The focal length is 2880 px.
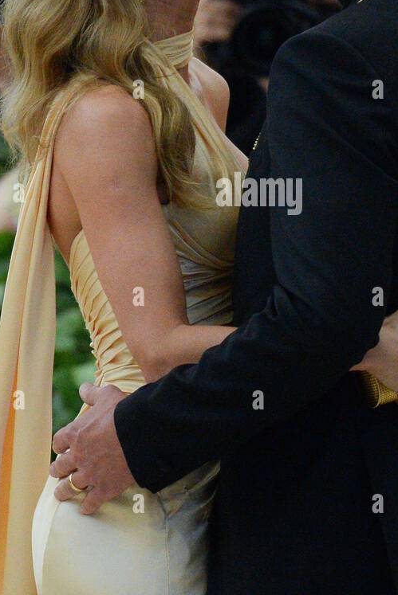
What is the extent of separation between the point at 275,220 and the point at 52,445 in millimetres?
709

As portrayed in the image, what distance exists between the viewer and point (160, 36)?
4123mm

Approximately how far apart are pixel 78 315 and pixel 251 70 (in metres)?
0.76

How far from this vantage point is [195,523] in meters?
3.70

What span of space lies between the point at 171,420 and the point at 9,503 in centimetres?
71

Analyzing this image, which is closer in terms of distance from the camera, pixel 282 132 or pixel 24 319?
pixel 282 132

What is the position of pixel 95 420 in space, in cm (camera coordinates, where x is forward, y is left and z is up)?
(358, 13, -15)

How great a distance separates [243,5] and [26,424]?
126 inches

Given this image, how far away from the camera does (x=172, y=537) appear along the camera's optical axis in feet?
12.0

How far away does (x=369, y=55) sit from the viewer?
3.29 m

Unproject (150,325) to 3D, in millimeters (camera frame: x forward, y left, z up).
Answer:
(3603, 61, -35)

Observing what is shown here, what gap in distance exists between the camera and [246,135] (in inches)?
264

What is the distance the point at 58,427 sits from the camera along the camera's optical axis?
21.0ft

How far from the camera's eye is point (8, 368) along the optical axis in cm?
395

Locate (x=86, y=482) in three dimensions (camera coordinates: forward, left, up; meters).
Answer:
(3.56, 0.14, -0.23)

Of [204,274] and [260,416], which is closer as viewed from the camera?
[260,416]

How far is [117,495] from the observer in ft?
11.9

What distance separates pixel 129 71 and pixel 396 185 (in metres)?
0.71

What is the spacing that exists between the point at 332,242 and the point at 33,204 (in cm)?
84

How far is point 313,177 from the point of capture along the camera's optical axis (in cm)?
318
